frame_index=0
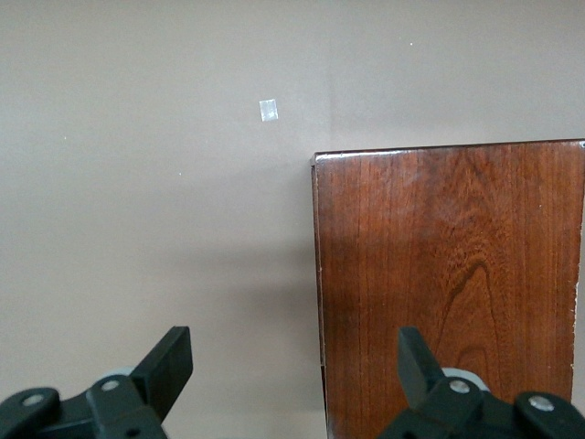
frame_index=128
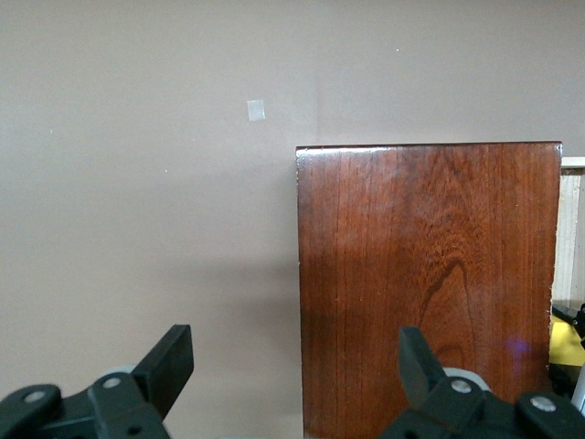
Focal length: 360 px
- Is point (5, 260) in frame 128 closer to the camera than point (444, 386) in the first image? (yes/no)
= No.
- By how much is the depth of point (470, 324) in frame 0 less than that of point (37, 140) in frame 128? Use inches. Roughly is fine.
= 7
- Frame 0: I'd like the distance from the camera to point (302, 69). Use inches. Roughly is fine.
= 20
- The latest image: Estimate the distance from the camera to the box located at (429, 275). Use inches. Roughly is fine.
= 14
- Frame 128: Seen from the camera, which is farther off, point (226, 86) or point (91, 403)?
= point (226, 86)
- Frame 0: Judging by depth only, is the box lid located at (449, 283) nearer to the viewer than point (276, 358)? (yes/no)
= Yes.
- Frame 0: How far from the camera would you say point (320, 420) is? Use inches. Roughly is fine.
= 23
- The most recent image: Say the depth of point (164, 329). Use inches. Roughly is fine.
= 22
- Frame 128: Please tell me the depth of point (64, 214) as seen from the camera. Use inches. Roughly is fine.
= 22
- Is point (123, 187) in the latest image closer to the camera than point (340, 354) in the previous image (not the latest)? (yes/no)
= No.
